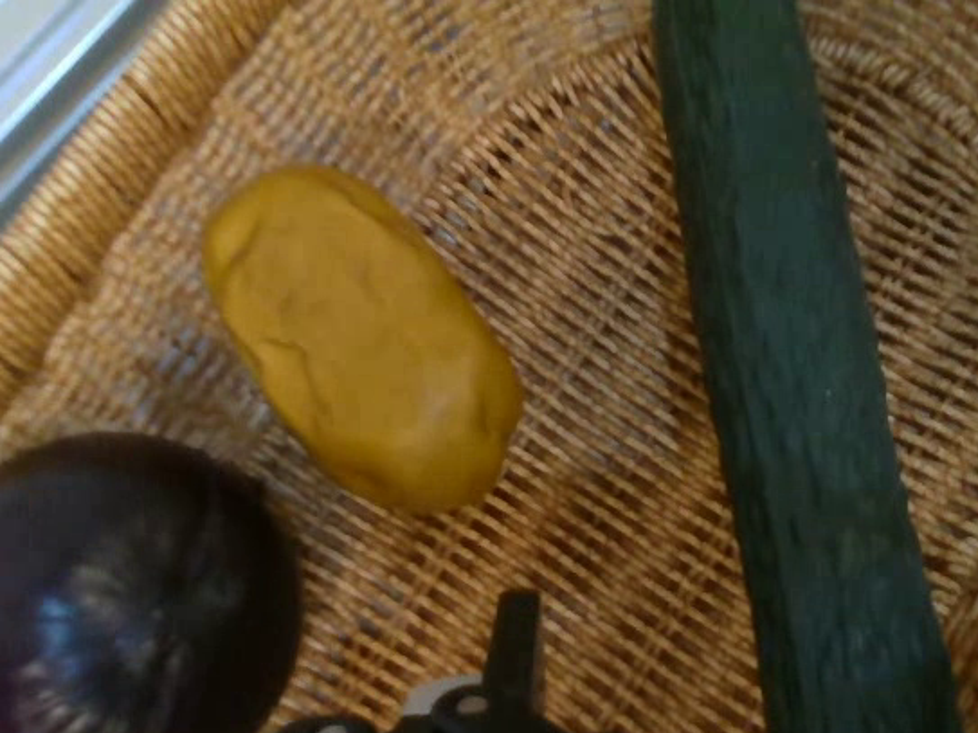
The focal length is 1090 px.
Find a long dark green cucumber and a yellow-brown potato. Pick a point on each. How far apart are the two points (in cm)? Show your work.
Long dark green cucumber: at (804, 452), depth ~ 21.8 cm
Yellow-brown potato: at (361, 341), depth ~ 23.8 cm
Gap in the image plane ~ 9.6 cm
Depth gap = 23.8 - 21.8 = 2.0 cm
Straight-line distance = sqrt(gap in the image plane**2 + depth gap**2) = sqrt(9.6**2 + 2.0**2) = 9.8 cm
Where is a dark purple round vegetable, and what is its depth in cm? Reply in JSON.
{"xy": [126, 611], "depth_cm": 22.0}
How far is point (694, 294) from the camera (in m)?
0.250
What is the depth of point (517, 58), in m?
0.304
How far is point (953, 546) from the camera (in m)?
0.264
